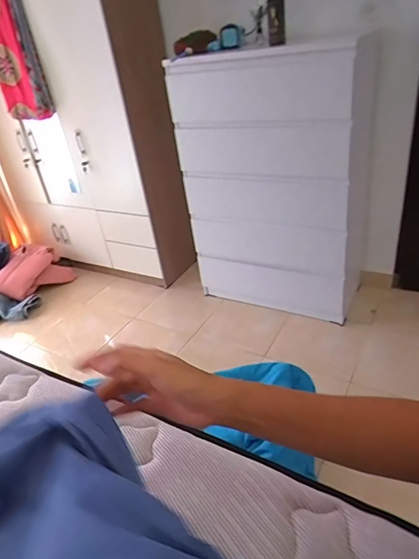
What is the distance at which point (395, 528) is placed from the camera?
46.0 cm

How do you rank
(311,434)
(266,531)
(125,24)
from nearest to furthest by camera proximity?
1. (311,434)
2. (266,531)
3. (125,24)

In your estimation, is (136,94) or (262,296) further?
(262,296)

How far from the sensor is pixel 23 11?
5.738ft

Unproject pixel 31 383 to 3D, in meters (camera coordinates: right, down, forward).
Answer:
(-0.329, 0.193, 0.732)

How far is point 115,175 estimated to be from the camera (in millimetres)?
2016

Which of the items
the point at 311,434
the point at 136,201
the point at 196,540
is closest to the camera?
the point at 196,540

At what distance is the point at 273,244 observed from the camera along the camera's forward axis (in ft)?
5.62

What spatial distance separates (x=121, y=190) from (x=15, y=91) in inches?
27.33

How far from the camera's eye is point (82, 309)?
7.283 feet

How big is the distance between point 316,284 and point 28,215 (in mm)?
1765

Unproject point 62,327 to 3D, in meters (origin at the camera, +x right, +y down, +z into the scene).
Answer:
(-0.771, 0.251, 2.086)

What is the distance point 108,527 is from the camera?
26.3cm

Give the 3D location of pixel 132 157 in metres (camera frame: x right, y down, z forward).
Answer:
(-0.359, -0.568, 1.855)

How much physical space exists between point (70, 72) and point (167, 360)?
72.54 inches

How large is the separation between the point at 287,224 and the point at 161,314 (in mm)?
825

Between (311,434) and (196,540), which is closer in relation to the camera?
(196,540)

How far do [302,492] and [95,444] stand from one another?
302 mm

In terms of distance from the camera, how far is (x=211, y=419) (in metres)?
0.37

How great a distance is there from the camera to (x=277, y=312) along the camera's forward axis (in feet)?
6.26

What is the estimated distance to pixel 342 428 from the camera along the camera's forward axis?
0.37 meters

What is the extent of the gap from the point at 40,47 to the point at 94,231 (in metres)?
0.87

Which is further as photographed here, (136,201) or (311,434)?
(136,201)
